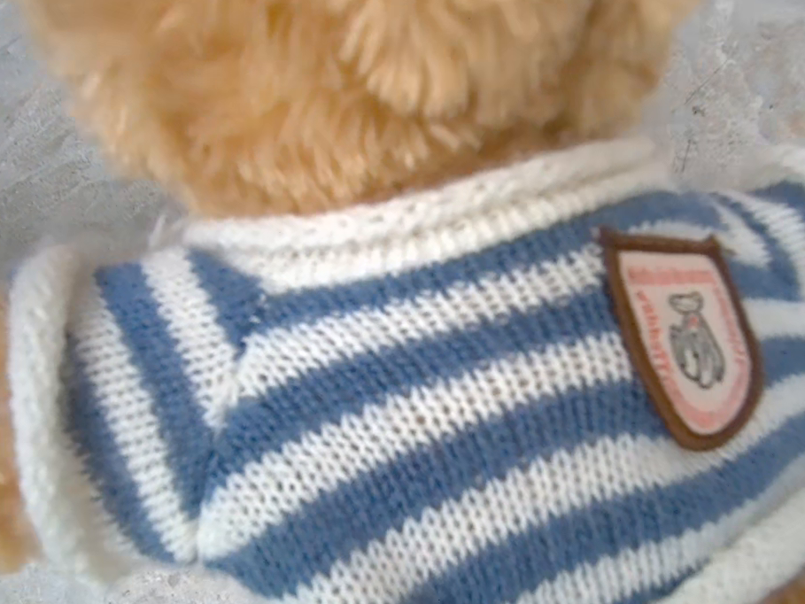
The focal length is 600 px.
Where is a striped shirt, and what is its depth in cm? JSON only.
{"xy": [344, 408], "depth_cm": 8.1}
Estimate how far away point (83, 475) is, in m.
0.091
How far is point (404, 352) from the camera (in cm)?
8.1
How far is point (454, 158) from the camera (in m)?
0.085
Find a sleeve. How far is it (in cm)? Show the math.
Pixel: (120, 364)
Edge pixels: (12, 413), (222, 415)
Size in pixels = √((222 - 12)² + (415 - 413)²) = 210 px
Actual size ≈ 3.2 cm
Distance from the camera = focal length × actual size / size in pixels = 600 × 3.2 / 210 = 9.1 cm
